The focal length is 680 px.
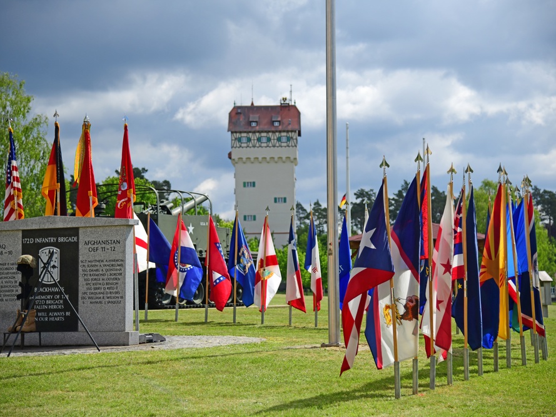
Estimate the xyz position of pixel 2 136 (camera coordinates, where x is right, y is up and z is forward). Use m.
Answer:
(-13.91, 3.63, 34.40)

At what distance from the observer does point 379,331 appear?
8375 millimetres

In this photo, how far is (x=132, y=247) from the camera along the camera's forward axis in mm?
12884

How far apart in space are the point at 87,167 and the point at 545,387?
10137 mm

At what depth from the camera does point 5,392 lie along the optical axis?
8.38m

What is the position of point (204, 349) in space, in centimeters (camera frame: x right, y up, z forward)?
(-132, -251, 1214)

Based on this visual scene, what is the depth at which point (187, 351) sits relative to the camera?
11.8 metres

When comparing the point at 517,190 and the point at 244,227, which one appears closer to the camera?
the point at 517,190

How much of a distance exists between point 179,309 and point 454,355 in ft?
49.4

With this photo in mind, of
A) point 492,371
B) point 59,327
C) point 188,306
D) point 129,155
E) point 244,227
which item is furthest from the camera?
point 244,227

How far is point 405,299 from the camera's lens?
8.49 meters

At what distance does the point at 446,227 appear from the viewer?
974 cm

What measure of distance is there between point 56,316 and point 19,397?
468 centimetres

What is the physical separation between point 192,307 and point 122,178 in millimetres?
12864

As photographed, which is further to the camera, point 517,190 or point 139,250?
point 139,250

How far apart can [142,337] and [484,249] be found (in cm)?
654

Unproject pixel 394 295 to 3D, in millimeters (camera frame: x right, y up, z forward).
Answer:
(1456, -1088, 8507)

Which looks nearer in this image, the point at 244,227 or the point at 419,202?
the point at 419,202

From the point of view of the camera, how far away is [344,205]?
23.5m

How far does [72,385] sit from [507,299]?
6810 millimetres

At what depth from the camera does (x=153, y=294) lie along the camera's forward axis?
82.8 feet

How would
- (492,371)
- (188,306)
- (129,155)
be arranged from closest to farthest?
(492,371), (129,155), (188,306)

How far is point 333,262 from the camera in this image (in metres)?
12.6
